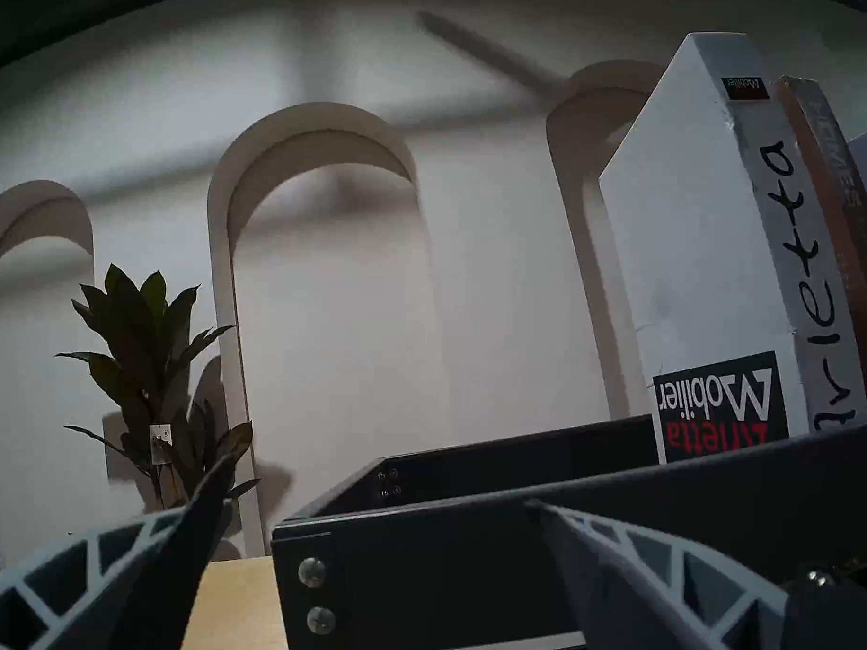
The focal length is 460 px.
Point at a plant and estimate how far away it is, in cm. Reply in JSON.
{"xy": [147, 333], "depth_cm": 137.3}
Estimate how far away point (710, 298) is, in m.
0.247
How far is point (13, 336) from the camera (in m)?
1.891
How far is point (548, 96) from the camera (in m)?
1.627
